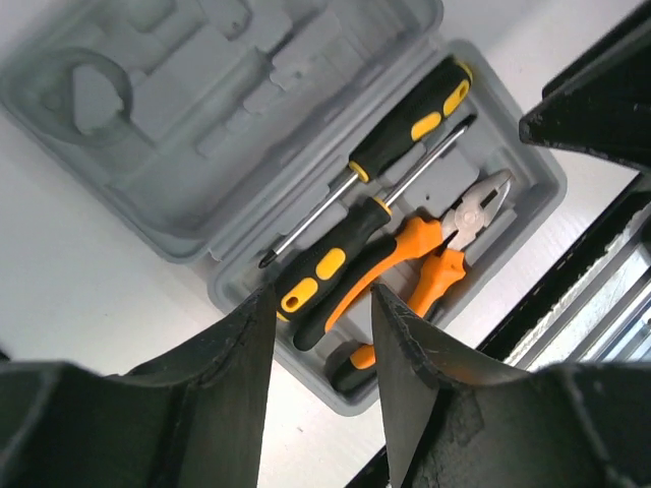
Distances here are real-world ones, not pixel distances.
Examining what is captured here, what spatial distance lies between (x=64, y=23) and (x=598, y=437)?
10.01 inches

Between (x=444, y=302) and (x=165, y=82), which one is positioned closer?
(x=165, y=82)

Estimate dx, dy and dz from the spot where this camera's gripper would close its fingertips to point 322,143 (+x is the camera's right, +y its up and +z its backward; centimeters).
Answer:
(-0.1, 7.1, -5.6)

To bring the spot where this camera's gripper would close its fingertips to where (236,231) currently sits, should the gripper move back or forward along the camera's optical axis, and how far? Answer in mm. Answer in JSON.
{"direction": "forward", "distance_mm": 52}

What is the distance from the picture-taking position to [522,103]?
0.831 ft

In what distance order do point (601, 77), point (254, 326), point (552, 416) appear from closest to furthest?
1. point (552, 416)
2. point (254, 326)
3. point (601, 77)

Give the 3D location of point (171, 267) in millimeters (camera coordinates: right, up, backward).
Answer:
(-87, -13, -218)

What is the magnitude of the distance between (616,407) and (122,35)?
241mm

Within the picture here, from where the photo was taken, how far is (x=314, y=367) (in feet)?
0.757

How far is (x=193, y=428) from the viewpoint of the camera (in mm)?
58

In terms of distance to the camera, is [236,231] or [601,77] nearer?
[601,77]

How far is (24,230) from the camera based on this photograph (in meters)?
0.200

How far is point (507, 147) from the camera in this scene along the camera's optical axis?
0.805 ft

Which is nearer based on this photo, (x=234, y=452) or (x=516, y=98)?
(x=234, y=452)

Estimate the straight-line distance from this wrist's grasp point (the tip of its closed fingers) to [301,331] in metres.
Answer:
0.078

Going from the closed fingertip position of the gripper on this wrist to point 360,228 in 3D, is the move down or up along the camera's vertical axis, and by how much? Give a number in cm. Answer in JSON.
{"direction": "up", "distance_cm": 2.7}

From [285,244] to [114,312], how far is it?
0.101 metres

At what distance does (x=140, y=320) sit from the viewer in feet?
0.715

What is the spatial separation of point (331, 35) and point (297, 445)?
9.49 inches

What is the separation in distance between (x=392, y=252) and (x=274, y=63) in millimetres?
117

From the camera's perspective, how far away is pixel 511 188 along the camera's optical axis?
0.252 m

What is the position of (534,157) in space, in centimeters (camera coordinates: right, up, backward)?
(12.7, 5.4, -24.1)

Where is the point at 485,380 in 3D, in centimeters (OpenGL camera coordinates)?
(2.6, -2.2, -6.5)

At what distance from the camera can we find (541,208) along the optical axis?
0.240 m

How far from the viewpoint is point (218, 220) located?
21.1 centimetres

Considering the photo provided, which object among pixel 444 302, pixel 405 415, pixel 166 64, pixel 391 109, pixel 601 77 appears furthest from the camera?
pixel 444 302

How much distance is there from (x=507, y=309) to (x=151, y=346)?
22.8 cm
